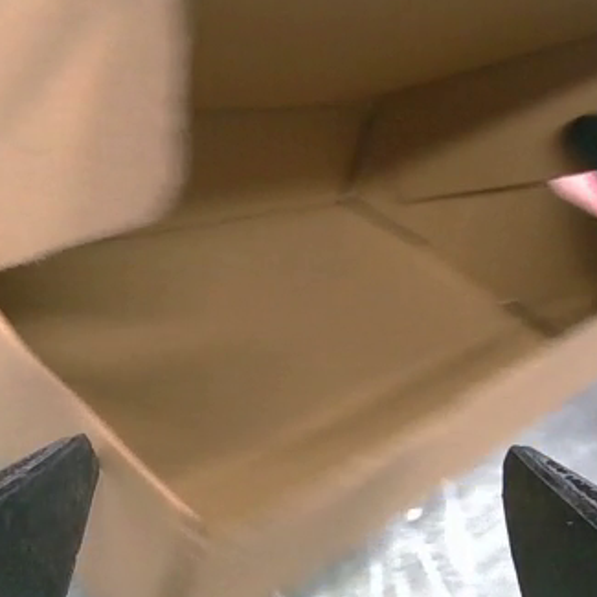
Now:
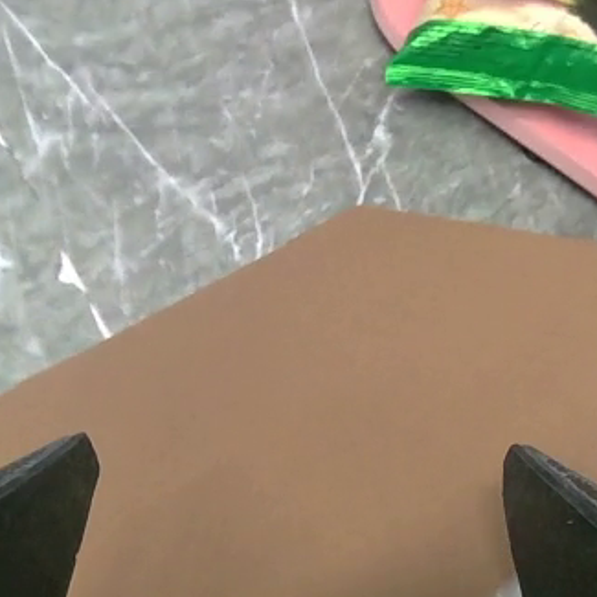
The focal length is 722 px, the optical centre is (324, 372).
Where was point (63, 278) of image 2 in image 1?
hidden
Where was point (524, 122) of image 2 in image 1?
hidden
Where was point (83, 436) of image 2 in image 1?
on the gripper
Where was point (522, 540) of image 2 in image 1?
on the gripper
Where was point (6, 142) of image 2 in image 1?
out of view
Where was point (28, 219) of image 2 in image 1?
out of view
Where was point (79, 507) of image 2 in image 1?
on the gripper
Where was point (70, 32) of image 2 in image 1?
out of view
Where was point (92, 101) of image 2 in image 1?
out of view
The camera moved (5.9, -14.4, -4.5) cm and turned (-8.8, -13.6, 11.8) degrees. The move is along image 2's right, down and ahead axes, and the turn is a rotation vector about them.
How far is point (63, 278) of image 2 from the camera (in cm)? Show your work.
Match in image 1: hidden, so can't triangulate
Depth by eye ≈ 40.5 cm
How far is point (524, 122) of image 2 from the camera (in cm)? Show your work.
Match in image 1: hidden, so can't triangulate
Depth by eye ≈ 49.7 cm
